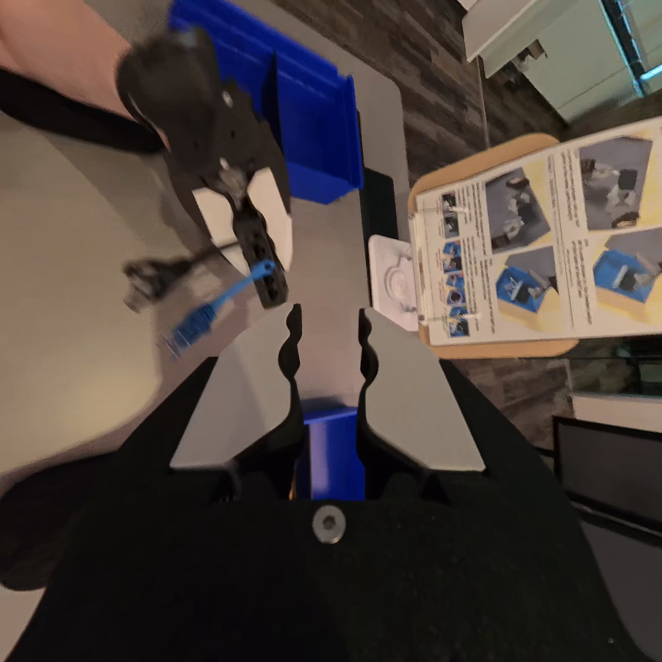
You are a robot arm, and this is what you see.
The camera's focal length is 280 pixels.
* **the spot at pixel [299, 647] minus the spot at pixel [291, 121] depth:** -51.1cm
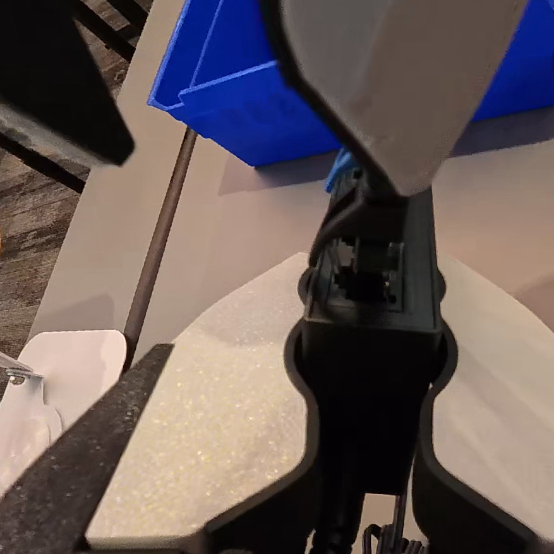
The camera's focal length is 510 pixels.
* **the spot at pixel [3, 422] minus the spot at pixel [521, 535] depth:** 47.9cm
